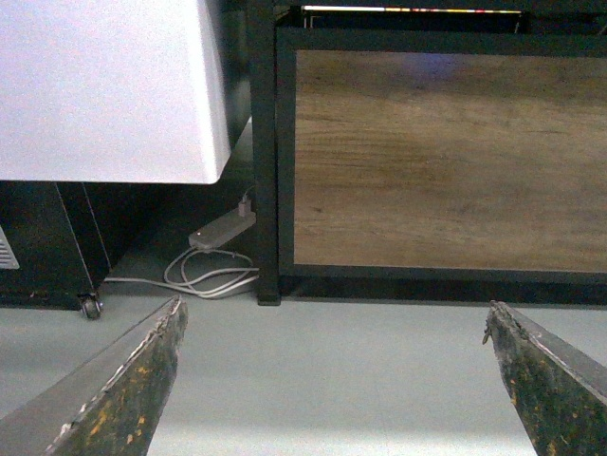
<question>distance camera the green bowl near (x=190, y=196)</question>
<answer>There isn't a green bowl in this view.</answer>
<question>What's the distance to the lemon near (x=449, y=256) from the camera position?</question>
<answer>The camera can't see the lemon from here.</answer>
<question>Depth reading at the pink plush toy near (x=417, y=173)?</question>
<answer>I don't see the pink plush toy anywhere in the frame.</answer>
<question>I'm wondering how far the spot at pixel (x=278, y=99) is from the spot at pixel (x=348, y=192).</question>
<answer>20.2 centimetres.</answer>
